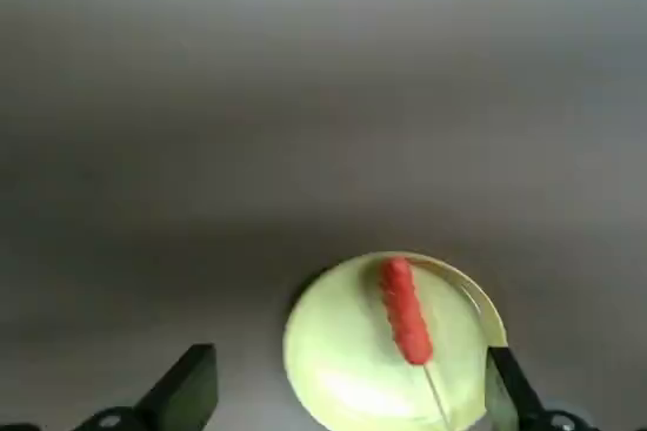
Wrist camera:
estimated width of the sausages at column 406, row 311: 3 centimeters
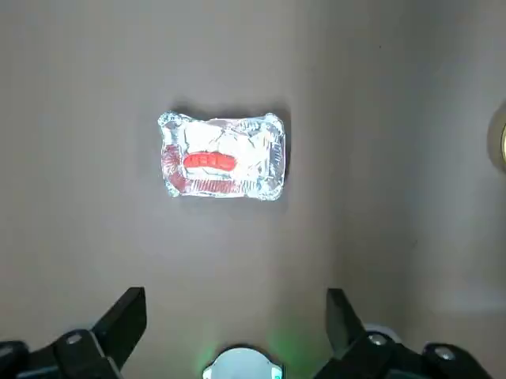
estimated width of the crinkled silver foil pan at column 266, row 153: 15 centimeters
